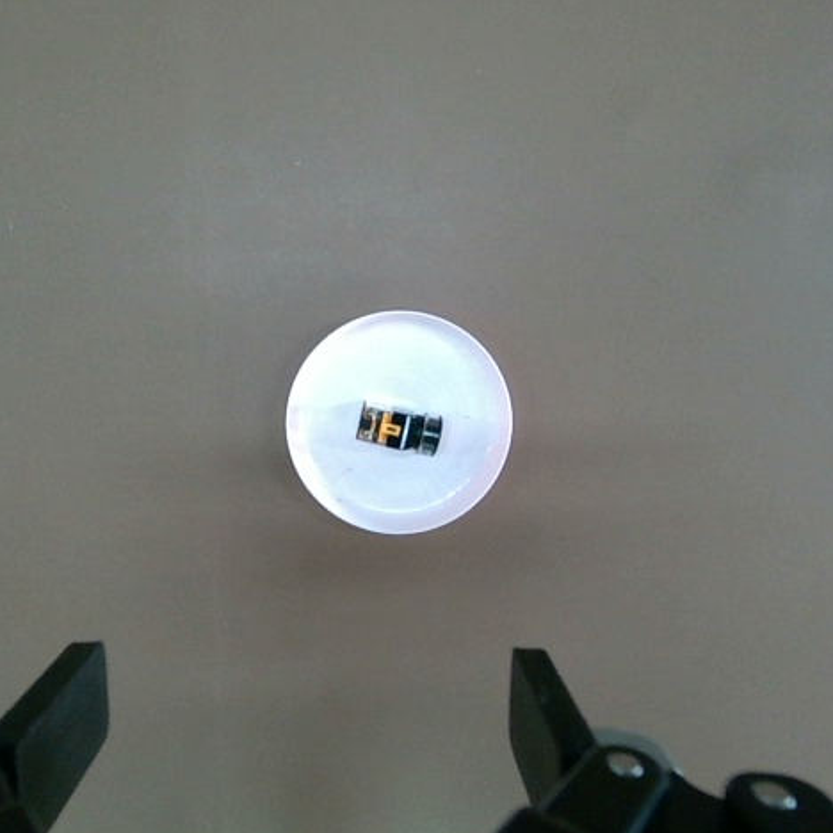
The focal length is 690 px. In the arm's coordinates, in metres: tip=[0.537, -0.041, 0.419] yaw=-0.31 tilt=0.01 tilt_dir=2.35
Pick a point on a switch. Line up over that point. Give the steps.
Switch: at (401, 428)
Going straight down, the gripper lands at: (349, 430)
Gap right in the picture ≈ 0.042 m
Gap up in the picture ≈ 0.006 m
Picture right, in the arm's axes = (cos(yaw), sin(yaw)) = (cos(-0.31), sin(-0.31)) = (0.952, -0.305)
Picture up, in the arm's axes = (-sin(yaw), cos(yaw)) = (0.305, 0.952)
Move = gap right * picture right + gap up * picture up = 0.042 * (0.952, -0.305) + 0.006 * (0.305, 0.952) = (0.042, -0.007) m
New position = tip + move = (0.537, -0.041) + (0.042, -0.007) = (0.579, -0.048) m
Distance to move = sqrt(0.042^2 + (-0.007)^2) = 0.043 m
Lined up already (within 0.02 m)? 0.043 >= 0.02, so no
